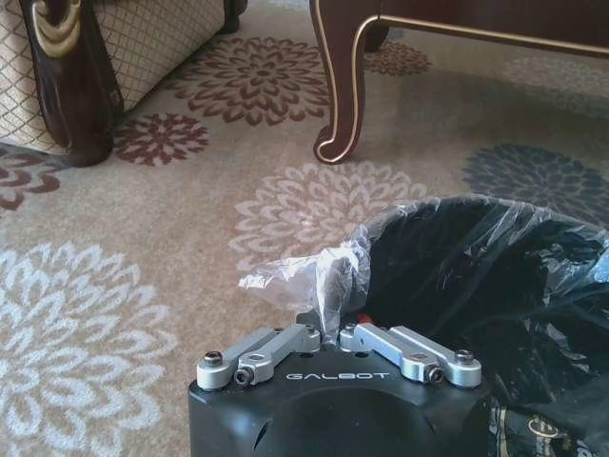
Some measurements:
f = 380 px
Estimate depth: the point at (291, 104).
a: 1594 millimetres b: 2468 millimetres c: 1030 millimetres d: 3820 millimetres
c
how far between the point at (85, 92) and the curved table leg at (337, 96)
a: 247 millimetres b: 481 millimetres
b
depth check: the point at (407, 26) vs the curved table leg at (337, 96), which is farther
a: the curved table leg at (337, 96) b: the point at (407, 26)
a
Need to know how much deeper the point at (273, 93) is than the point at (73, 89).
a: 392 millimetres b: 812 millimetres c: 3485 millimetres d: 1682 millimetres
a
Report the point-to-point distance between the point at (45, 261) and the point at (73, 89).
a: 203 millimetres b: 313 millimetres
b
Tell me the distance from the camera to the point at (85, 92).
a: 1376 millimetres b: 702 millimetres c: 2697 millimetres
b
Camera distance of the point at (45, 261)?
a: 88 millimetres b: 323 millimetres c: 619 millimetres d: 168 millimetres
c
